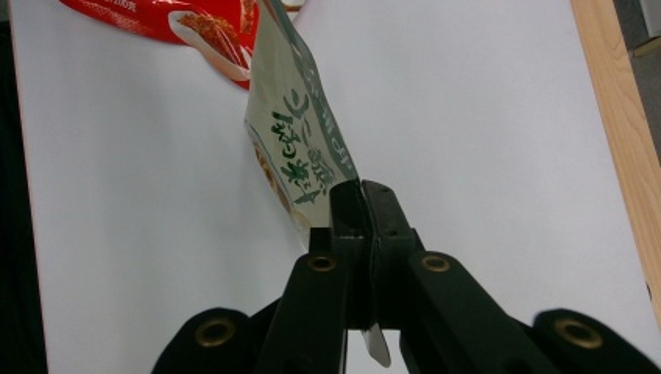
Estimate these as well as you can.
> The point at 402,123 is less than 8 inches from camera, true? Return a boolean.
false
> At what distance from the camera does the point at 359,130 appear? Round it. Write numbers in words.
eleven inches
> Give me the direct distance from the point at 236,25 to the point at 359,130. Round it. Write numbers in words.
five inches
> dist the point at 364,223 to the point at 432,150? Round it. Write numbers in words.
nine inches
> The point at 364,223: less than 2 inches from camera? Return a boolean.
false
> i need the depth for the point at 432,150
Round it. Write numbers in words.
twelve inches
